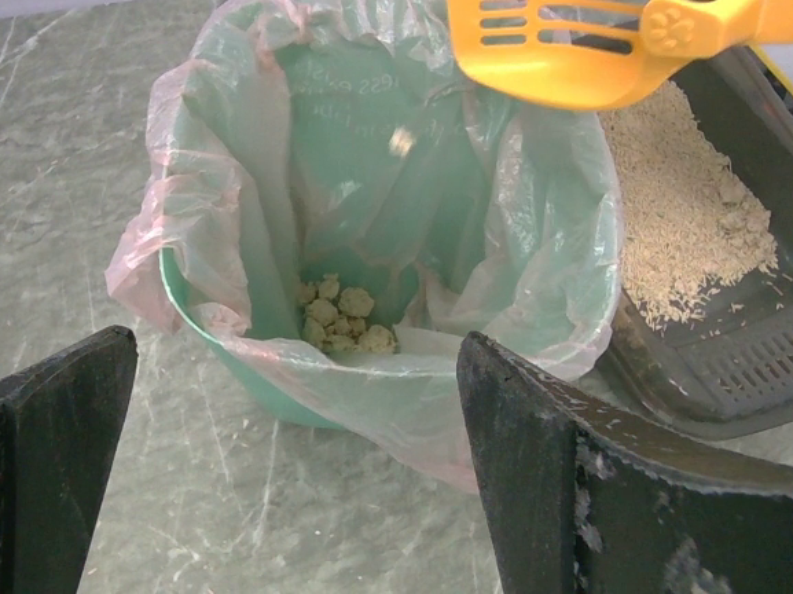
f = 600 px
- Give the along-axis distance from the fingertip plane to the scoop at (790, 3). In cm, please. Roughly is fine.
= 10
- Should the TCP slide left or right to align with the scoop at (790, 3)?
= right
